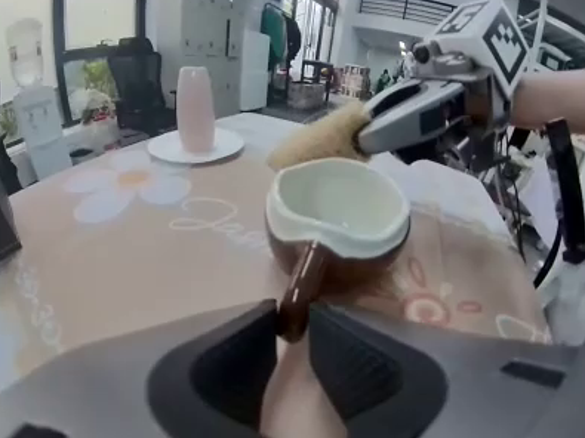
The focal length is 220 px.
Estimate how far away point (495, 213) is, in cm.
28.1
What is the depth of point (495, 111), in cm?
14.4
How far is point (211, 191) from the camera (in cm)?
24.8
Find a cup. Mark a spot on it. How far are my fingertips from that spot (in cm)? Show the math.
Where the fingertips would meet: pixel (308, 294), depth: about 11.0 cm
Cup: pixel (194, 91), depth: about 29.0 cm
Ahead = object depth - fingertip depth = 29.0 - 11.0 = 18.0 cm
Right of the fingertips: about -15.0 cm
Down from the fingertips: about -19.9 cm
Straight-line distance = sqrt(ahead^2 + right^2 + down^2) = sqrt(18.0^2 + (-15.0)^2 + (-19.9)^2) = 30.7 cm
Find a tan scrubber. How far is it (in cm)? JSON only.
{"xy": [329, 138], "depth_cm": 18.2}
